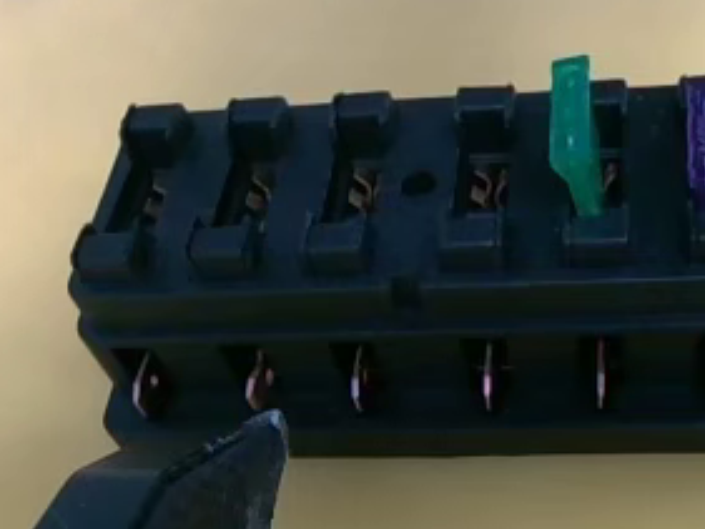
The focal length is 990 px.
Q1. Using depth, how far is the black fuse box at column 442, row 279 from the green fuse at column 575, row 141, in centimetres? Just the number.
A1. 2.3

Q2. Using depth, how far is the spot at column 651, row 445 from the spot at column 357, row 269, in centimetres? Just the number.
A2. 4.4

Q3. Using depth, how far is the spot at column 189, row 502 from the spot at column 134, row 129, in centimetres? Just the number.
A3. 7.9

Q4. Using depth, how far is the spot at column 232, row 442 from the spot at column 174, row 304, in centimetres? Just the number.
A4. 4.1

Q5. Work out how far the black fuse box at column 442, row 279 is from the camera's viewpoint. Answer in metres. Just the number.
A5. 0.121

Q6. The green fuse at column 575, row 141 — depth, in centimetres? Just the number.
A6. 12.0

